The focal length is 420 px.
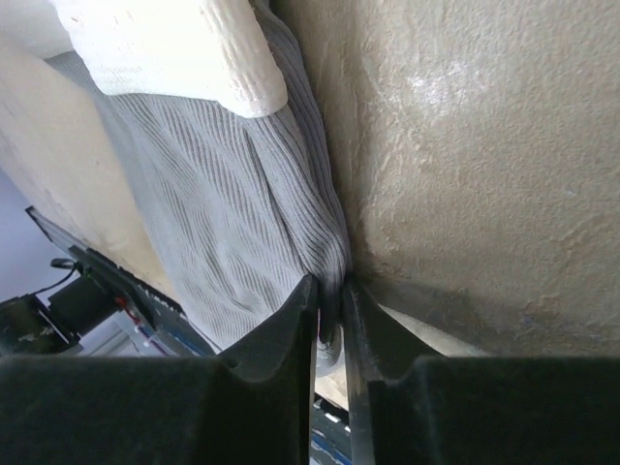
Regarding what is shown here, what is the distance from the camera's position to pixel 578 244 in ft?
0.263

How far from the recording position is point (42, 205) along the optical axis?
1.983ft

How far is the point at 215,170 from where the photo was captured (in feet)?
0.486

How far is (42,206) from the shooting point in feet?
2.018

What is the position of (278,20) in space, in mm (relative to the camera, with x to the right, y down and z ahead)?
(-7, -47, 94)

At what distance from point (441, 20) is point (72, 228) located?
1.869ft

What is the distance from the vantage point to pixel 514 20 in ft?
0.213

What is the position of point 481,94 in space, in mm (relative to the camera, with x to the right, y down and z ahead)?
(32, -26, 76)

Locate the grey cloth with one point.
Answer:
(229, 223)

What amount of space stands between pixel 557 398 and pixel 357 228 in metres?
0.098

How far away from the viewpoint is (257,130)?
0.104m

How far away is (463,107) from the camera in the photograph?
80mm

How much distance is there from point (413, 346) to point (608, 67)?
5.8 centimetres

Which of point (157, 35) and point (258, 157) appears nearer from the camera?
point (157, 35)

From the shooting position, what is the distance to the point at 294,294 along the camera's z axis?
0.398 ft

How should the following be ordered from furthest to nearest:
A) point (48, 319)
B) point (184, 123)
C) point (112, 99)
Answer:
point (48, 319) > point (112, 99) > point (184, 123)

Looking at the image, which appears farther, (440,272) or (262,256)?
(262,256)

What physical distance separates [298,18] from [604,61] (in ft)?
0.206
